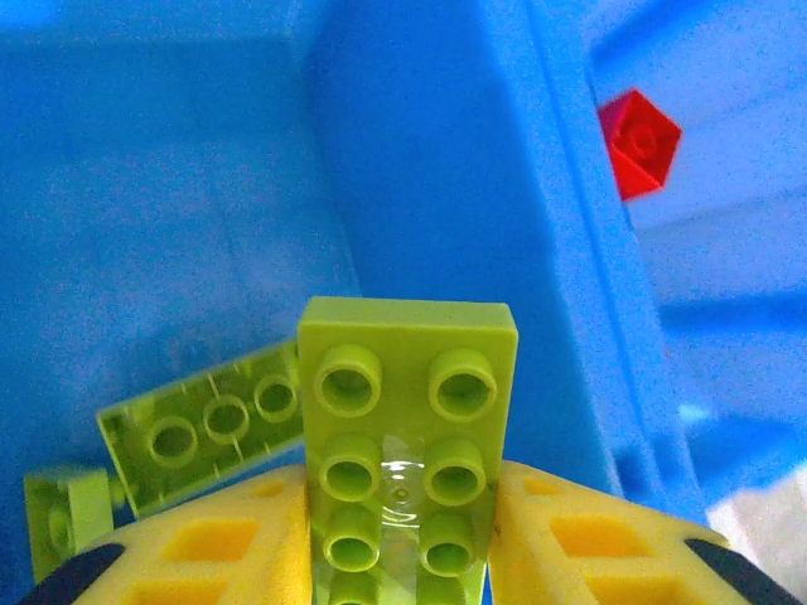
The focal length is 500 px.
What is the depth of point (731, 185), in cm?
20.6
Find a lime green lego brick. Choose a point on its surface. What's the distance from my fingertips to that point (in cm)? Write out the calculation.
Where the fingertips would meet: pixel (400, 491), depth ~ 9.3 cm
Lime green lego brick: pixel (185, 435), depth ~ 14.7 cm
Forward = object depth - fingertip depth = 14.7 - 9.3 = 5.4 cm
Right of the fingertips ~ -6.4 cm
Down from the fingertips ~ 0.4 cm
Distance = sqrt(forward**2 + right**2 + down**2) = sqrt(5.4**2 + (-6.4)**2 + 0.4**2) = 8.4 cm
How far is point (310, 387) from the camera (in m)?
0.073
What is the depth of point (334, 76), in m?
0.168
